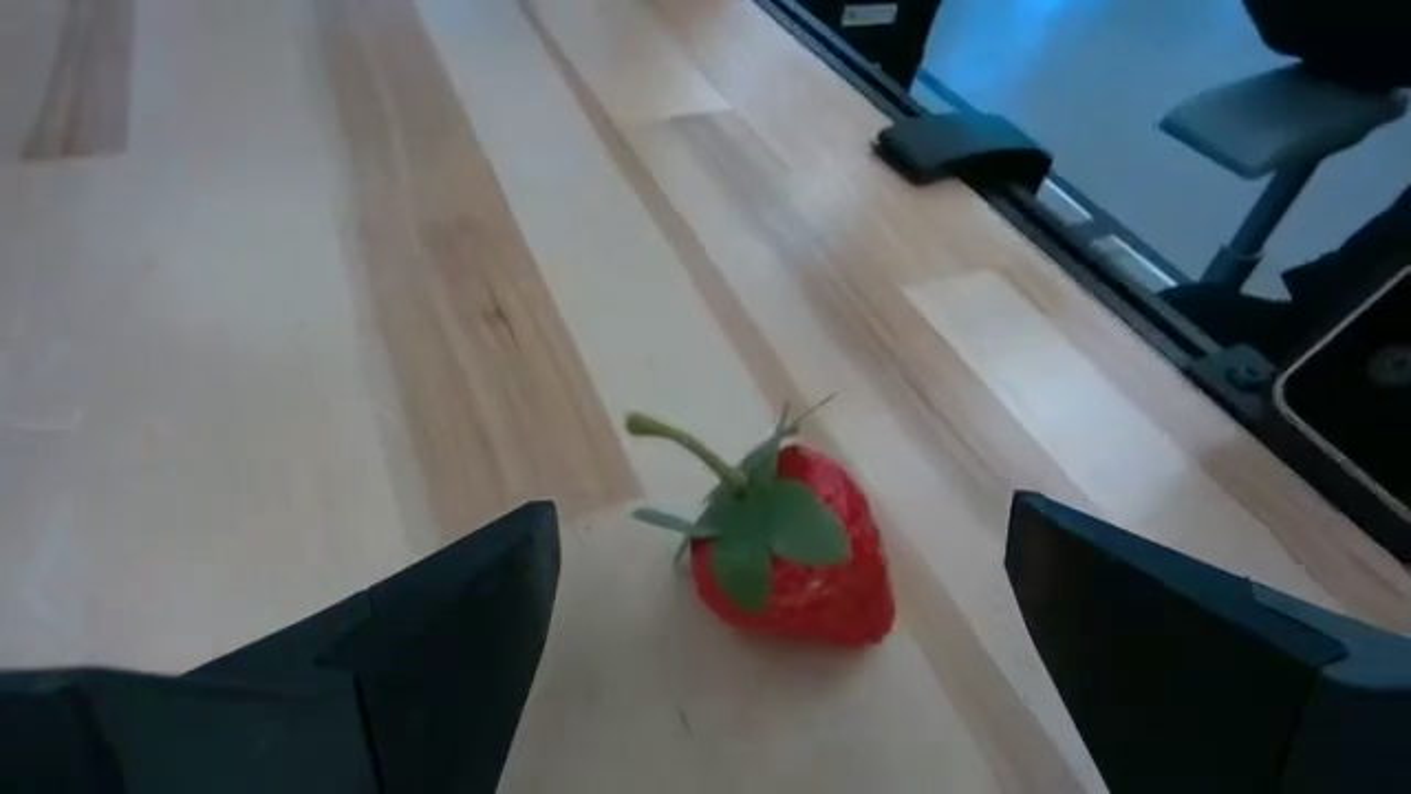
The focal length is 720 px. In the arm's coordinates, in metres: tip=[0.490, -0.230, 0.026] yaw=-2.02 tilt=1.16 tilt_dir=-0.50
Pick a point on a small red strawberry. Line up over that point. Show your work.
Small red strawberry: pixel (805, 585)
Spot straight below the gripper: (779, 529)
Gap right in the picture: about 0.003 m
Gap up in the picture: about -0.010 m
Picture right, in the arm's axes = (cos(yaw), sin(yaw)) = (cos(-2.02), sin(-2.02)) = (-0.434, -0.901)
Picture up, in the arm's axes = (-sin(yaw), cos(yaw)) = (0.901, -0.434)
Move = gap right * picture right + gap up * picture up = 0.003 * (-0.434, -0.901) + (-0.010) * (0.901, -0.434) = (-0.010, 0.002) m
New position = tip + move = (0.490, -0.230) + (-0.010, 0.002) = (0.480, -0.228) m
Distance to move = sqrt((-0.010)^2 + 0.002^2) = 0.010 m
Lined up already (within 0.02 m)? 0.010 < 0.02, so yes
